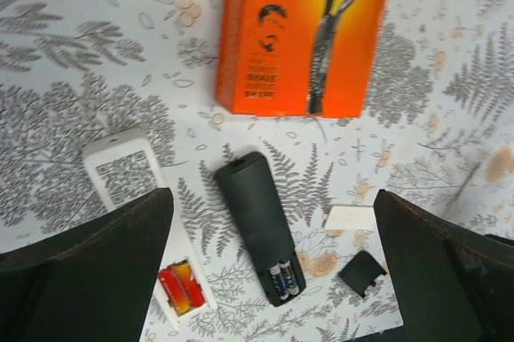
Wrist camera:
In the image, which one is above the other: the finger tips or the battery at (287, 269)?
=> the finger tips
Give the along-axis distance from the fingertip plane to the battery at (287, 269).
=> 31 millimetres
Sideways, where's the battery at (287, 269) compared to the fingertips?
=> right: 10 millimetres
